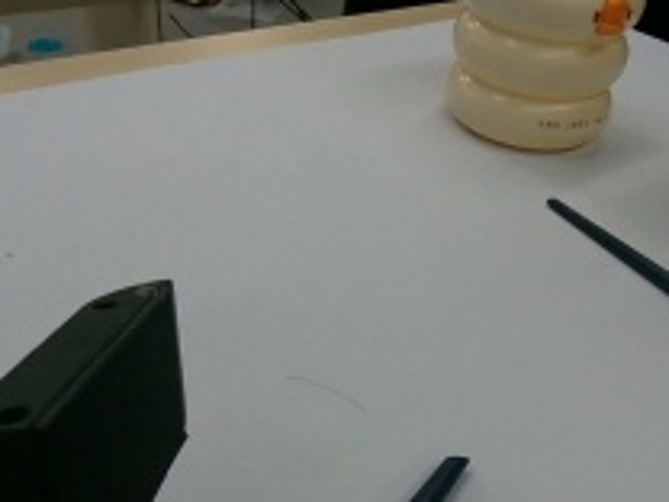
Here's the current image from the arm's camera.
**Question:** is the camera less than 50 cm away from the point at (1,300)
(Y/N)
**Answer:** Y

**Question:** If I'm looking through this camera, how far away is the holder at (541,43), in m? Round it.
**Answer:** Approx. 0.36 m

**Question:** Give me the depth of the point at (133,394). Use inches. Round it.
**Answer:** Approx. 3 in

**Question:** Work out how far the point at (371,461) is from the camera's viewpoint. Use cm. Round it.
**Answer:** Approx. 22 cm

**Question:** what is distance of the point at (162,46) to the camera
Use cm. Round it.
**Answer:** Approx. 56 cm

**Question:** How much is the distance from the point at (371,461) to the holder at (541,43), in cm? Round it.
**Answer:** Approx. 25 cm

